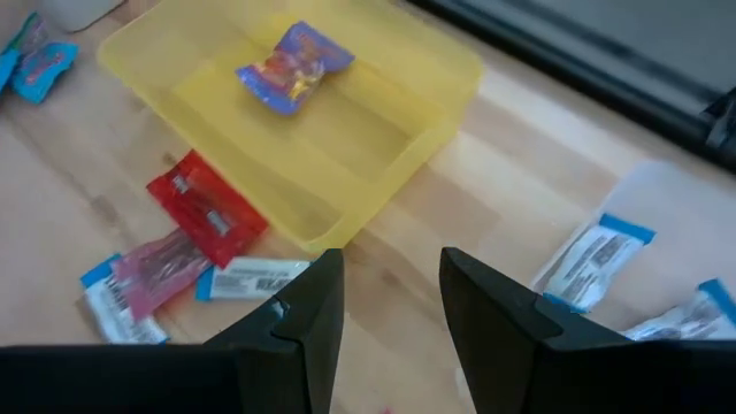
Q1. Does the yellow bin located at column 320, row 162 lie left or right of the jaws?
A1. Left

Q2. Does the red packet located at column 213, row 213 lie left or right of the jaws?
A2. Left

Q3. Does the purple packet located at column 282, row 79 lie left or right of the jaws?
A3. Left

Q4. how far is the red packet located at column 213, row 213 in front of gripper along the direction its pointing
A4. 171 millimetres

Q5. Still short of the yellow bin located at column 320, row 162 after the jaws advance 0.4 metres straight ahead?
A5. No

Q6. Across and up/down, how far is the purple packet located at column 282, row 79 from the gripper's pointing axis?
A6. Left by 87 millimetres and up by 43 millimetres

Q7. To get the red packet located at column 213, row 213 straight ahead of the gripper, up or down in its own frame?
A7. Down

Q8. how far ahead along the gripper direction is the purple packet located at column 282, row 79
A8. 256 millimetres

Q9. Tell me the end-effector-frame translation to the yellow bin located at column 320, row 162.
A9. Left by 51 millimetres, down by 21 millimetres and forward by 212 millimetres

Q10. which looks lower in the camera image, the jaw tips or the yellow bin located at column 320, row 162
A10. The jaw tips

